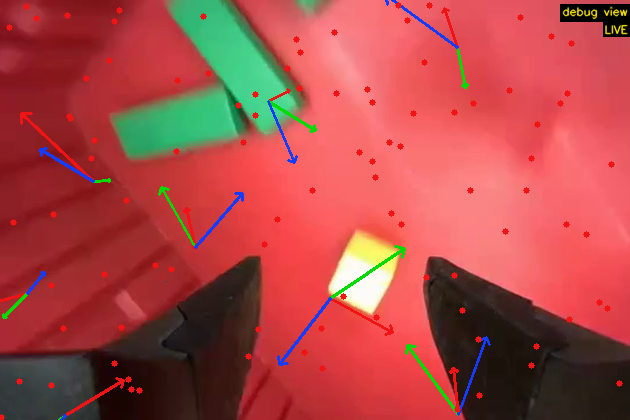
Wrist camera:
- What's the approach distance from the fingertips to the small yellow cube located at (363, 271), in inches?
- Looks like 3.9 inches.
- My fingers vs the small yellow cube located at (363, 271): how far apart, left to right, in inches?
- About 0.7 inches right.
